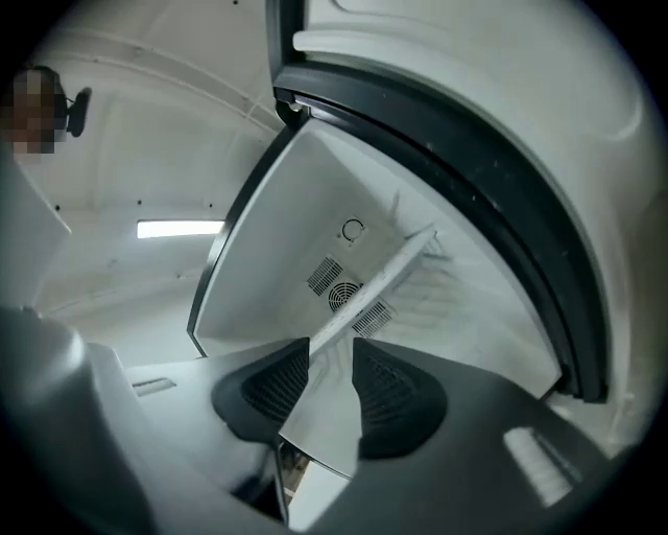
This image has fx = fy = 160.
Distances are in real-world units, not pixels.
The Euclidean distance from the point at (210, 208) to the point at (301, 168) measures 269.0 cm.
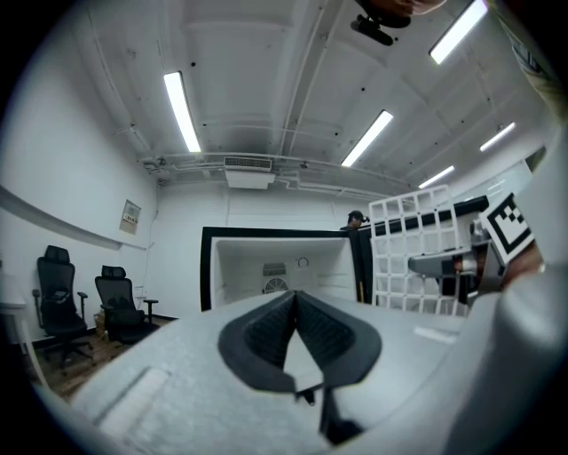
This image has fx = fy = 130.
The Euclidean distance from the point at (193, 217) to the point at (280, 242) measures 277.3 cm.
